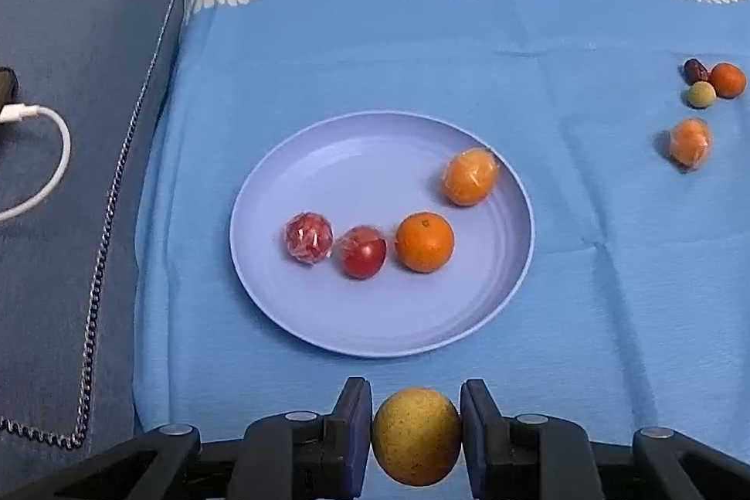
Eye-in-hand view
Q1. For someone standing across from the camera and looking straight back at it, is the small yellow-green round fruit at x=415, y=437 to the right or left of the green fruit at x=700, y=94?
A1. right

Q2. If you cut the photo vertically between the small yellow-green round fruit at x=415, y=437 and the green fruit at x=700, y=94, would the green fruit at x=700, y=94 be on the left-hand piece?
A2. no

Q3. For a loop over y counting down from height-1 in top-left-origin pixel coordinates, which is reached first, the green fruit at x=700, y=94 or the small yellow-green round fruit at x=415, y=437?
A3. the small yellow-green round fruit

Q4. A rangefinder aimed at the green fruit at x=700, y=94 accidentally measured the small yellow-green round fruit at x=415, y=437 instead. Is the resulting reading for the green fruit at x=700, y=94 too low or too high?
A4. too low

